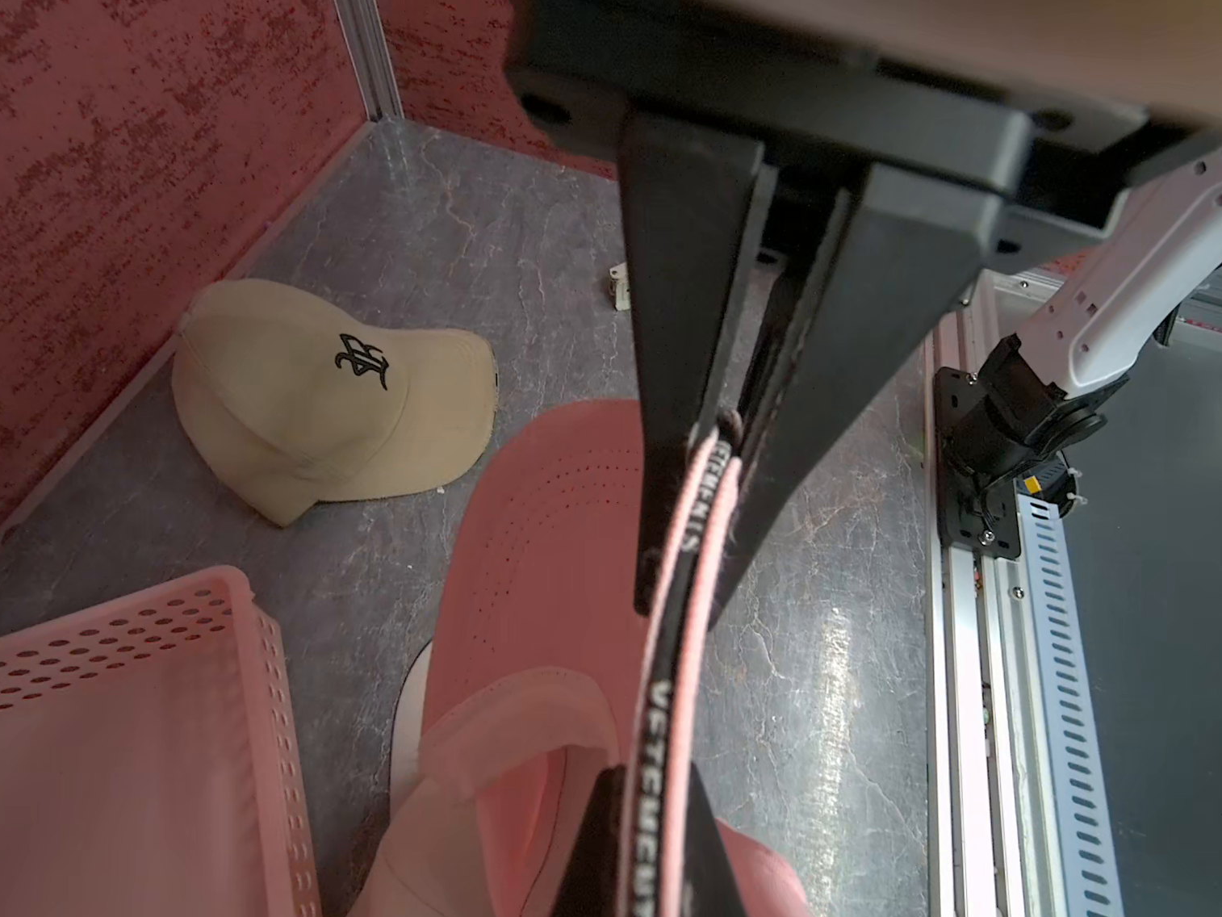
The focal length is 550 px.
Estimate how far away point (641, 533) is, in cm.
10.3
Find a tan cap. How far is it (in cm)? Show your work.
Pixel: (328, 399)
Edge pixels: (301, 515), (351, 317)
Apparent span = √((351 − 301)² + (515 − 317)²) = 204 px
Actual span ≈ 15.5 cm
Depth = focal length × actual span ÷ apparent span = 550 × 15.5 ÷ 204 = 41.8 cm
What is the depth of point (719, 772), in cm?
38.7
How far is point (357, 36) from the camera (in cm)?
65.5
